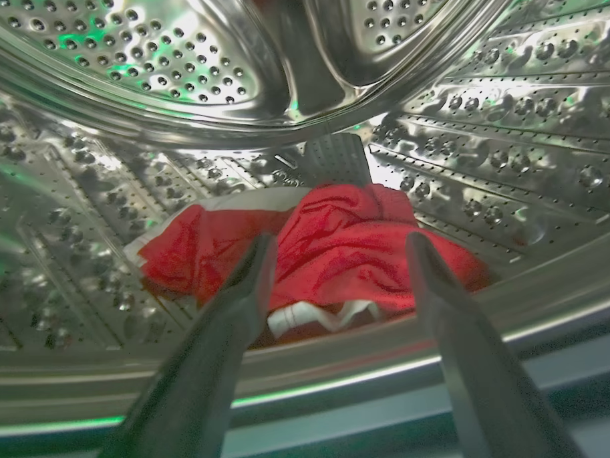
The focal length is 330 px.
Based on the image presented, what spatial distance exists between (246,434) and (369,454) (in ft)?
0.177

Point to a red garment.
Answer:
(323, 259)

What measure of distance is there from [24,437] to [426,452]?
0.511 feet

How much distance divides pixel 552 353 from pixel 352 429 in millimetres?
90

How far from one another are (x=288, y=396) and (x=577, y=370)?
121 millimetres

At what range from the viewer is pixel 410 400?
0.144m

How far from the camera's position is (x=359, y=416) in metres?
0.147

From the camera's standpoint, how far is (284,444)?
0.146 metres

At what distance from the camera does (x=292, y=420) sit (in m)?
0.151

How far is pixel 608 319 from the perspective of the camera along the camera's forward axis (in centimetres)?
10.6

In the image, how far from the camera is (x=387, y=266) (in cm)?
18.8

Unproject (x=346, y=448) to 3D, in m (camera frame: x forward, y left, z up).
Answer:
(0.142, -0.018, -0.095)

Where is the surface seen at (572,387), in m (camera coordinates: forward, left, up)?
(0.110, -0.099, -0.060)

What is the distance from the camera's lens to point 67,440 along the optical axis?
0.134 metres

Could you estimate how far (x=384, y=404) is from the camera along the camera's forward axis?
14.6cm
